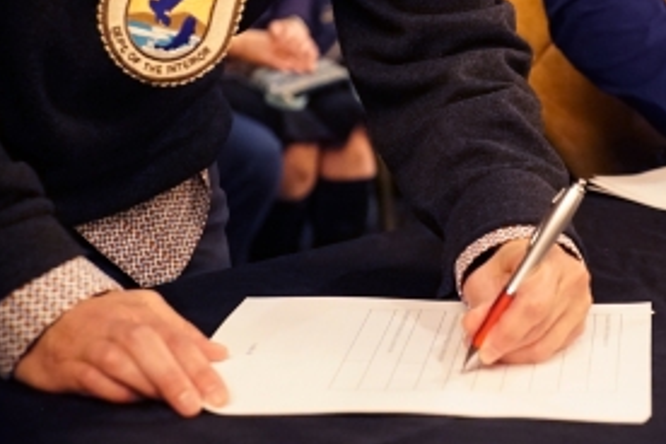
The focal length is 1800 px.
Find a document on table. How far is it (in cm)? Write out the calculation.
Location: (423, 365)
Endpoints: (215, 336), (650, 375)
Span in the image = √((650 - 215)² + (375 - 336)²) = 437 px
Real span ≈ 26.1 cm
Depth = focal length × real span / span in the image = 1800 × 26.1 / 437 = 107.5 cm
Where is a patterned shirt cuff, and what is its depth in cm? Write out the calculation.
Location: (498, 242)
Endpoints: (454, 264), (568, 237)
Span in the image = √((568 - 454)² + (264 - 237)²) = 117 px
Real span ≈ 7.6 cm
Depth = focal length × real span / span in the image = 1800 × 7.6 / 117 = 116.9 cm
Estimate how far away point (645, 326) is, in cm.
114.0
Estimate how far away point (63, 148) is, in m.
1.19
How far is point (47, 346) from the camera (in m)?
1.05
